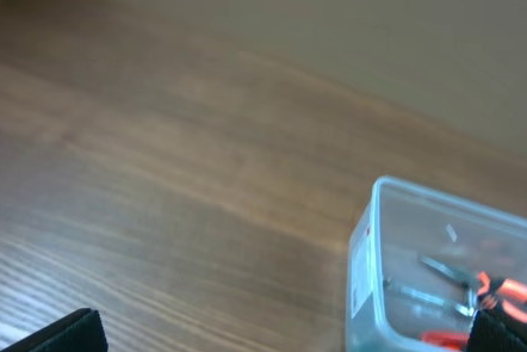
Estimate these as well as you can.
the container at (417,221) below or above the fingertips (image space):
Above
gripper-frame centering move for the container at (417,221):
Right 15.0 cm; down 16.1 cm
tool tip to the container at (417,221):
39.1 cm
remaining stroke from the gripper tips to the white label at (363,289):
21.7 cm
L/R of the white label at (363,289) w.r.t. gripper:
Right
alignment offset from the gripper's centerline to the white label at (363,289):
Right 6.9 cm; down 17.3 cm
